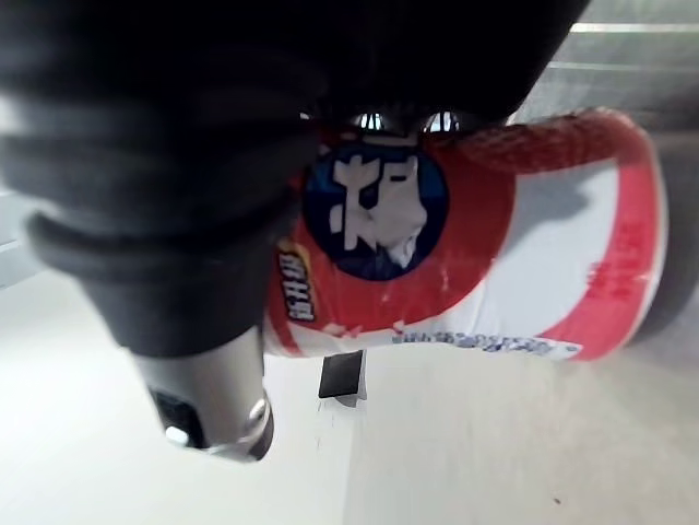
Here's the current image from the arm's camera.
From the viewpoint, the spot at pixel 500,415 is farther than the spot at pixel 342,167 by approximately 8 centimeters.
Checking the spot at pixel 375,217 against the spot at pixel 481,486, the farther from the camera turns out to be the spot at pixel 481,486.
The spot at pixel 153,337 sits 6 centimeters from the camera.
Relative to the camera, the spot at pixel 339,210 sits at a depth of 7 centimeters.
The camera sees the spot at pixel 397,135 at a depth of 8 centimeters.
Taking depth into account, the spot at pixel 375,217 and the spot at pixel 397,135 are 2 centimeters apart.
